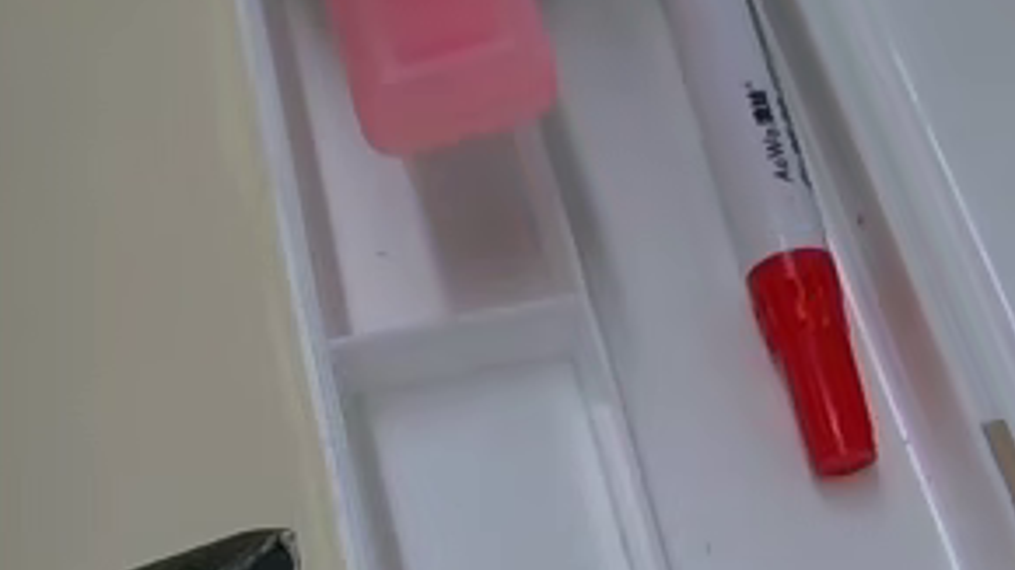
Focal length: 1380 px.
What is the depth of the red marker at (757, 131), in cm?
21.4
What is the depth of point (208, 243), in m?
0.21
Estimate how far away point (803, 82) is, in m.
0.22
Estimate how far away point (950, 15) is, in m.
0.22
